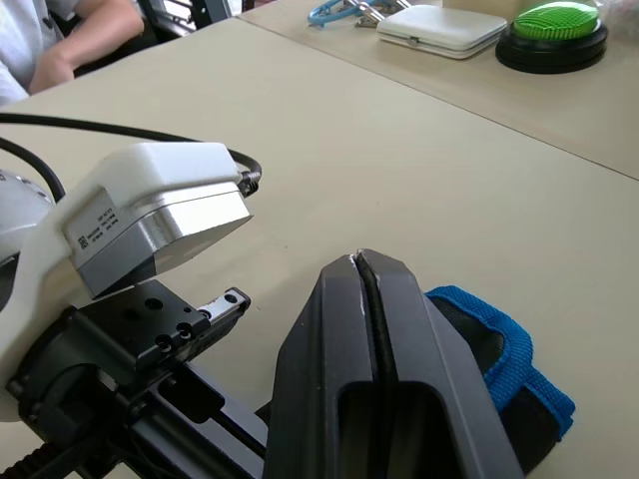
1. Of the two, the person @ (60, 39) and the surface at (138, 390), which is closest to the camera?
the surface at (138, 390)
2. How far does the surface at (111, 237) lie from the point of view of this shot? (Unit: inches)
~3.9 in
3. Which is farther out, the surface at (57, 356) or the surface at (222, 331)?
the surface at (222, 331)
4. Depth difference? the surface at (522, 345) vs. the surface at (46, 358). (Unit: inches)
~1.3 in
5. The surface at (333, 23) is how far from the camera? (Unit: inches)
~19.5 in
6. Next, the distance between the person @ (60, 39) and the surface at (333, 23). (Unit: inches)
~25.6 in
